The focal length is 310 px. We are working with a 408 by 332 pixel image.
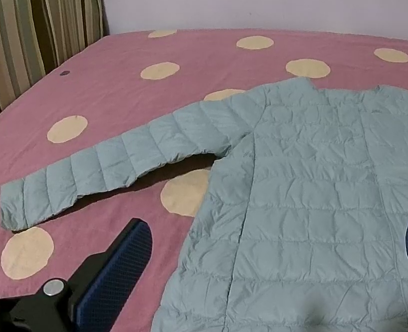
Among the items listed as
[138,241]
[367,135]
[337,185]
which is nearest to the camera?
[138,241]

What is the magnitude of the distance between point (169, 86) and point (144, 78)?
4.11 inches

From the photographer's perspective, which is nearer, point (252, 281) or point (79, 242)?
point (252, 281)

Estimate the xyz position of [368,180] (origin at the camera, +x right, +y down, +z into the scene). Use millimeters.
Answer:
(225, 23, 387)

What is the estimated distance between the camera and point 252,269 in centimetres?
32.6

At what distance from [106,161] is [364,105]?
19.37 inches

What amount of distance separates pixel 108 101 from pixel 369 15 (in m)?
0.821

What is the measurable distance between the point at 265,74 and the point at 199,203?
412 mm

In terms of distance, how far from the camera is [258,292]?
0.302 m

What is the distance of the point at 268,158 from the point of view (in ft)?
1.497

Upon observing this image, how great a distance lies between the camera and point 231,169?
447 millimetres

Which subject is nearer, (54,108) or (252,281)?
(252,281)

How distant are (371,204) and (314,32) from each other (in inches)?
29.13

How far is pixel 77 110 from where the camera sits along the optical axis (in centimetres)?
72.0

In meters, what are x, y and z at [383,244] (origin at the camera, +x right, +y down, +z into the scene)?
(0.201, 0.095, 0.307)

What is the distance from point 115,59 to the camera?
94.7cm

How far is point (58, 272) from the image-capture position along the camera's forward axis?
1.241 ft

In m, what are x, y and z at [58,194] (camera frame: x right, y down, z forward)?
(-0.243, 0.050, 0.474)

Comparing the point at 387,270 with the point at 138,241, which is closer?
the point at 138,241

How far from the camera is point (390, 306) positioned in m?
0.247

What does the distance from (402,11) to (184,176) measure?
2.805ft

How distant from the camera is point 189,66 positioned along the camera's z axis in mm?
814

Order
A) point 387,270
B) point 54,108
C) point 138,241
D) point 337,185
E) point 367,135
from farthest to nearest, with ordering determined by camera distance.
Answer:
point 54,108 > point 367,135 > point 337,185 > point 387,270 > point 138,241
